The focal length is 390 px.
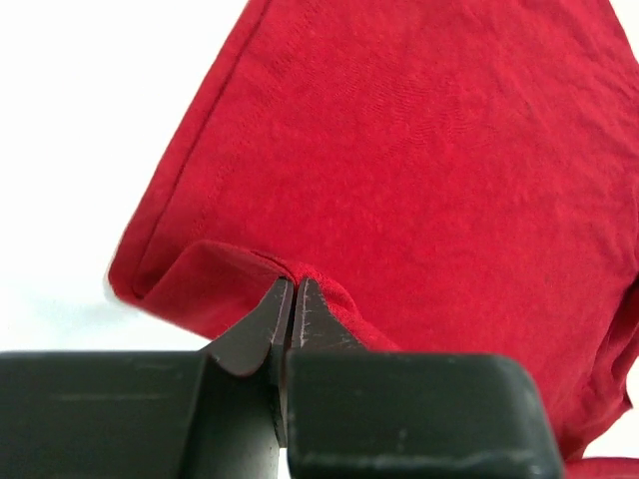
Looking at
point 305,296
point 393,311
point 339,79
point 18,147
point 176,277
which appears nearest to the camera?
point 305,296

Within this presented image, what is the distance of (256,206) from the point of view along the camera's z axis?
0.22m

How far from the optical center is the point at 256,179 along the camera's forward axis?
213mm

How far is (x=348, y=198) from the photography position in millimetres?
246

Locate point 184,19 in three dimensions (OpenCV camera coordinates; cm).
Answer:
(-5.9, -10.4, 18.0)

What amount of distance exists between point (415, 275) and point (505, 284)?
114 millimetres

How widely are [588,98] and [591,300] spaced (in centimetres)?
22.3

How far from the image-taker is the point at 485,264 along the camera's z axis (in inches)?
12.91

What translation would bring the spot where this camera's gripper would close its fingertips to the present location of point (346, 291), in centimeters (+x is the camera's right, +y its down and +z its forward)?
(2.8, 1.5, 10.8)

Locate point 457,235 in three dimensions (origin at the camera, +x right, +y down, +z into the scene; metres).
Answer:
(0.113, -0.006, 0.302)

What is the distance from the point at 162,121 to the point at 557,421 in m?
0.53

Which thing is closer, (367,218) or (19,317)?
(19,317)

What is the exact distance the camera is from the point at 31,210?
167 millimetres

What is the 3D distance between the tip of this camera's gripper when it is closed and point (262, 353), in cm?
7.2

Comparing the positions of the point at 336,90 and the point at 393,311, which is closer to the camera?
the point at 336,90

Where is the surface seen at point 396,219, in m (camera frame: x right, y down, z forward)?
(0.058, -0.017, 0.268)

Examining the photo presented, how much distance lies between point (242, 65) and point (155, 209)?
0.08 meters

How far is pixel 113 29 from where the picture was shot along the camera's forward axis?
16.7 centimetres

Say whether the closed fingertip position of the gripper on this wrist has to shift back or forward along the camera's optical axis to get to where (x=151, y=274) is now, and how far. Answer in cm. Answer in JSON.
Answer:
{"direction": "forward", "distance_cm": 4.9}

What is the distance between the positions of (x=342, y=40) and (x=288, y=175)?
0.272ft

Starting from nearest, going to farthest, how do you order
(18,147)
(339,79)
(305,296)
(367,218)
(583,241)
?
(305,296)
(18,147)
(339,79)
(367,218)
(583,241)

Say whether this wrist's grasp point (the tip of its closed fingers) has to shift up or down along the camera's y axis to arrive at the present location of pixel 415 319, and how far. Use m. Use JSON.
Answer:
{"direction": "down", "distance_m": 0.042}

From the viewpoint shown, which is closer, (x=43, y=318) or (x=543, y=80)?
(x=43, y=318)

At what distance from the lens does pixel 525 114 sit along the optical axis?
312 mm

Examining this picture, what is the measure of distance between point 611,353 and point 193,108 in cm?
55.0

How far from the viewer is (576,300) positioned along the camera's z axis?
0.42 metres

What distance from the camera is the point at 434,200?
283mm
